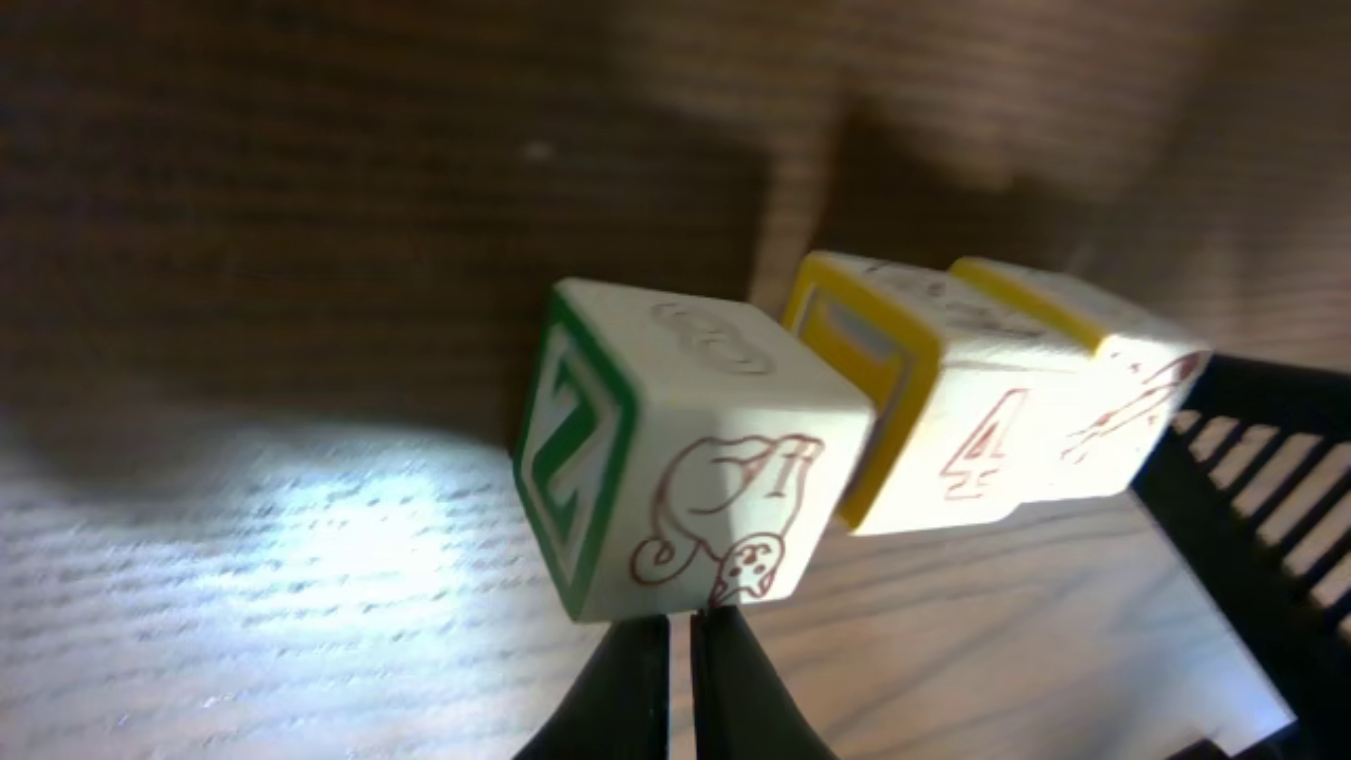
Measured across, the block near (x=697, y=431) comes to 4.0cm.
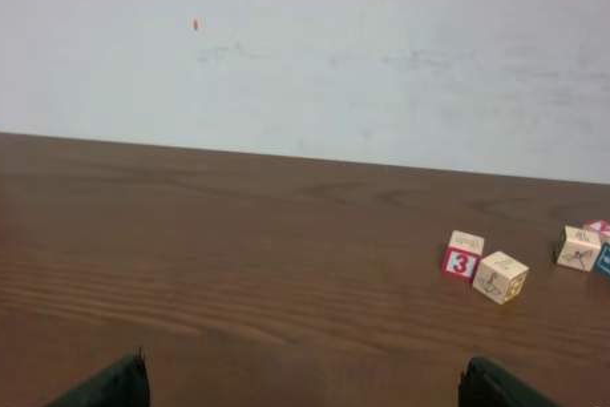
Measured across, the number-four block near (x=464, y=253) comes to 2.8cm.
